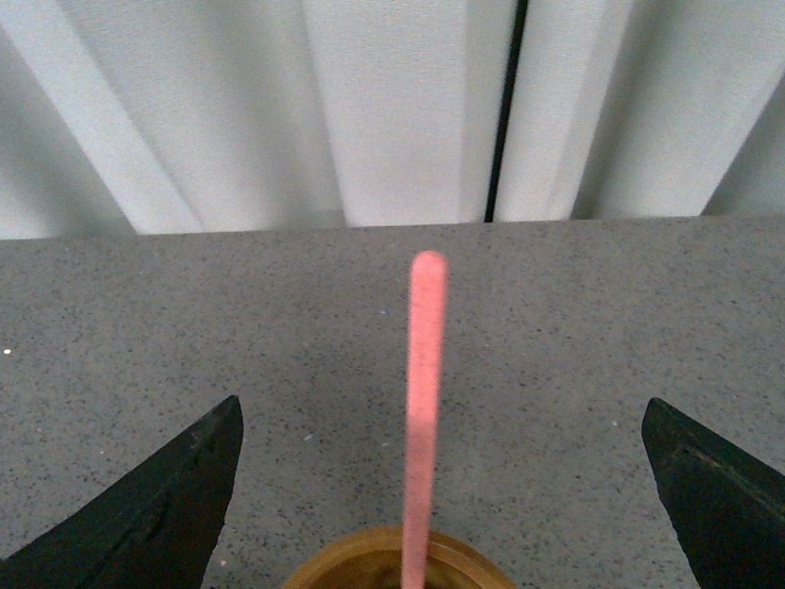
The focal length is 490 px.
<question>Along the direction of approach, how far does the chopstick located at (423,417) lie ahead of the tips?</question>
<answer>around 0.007 meters</answer>
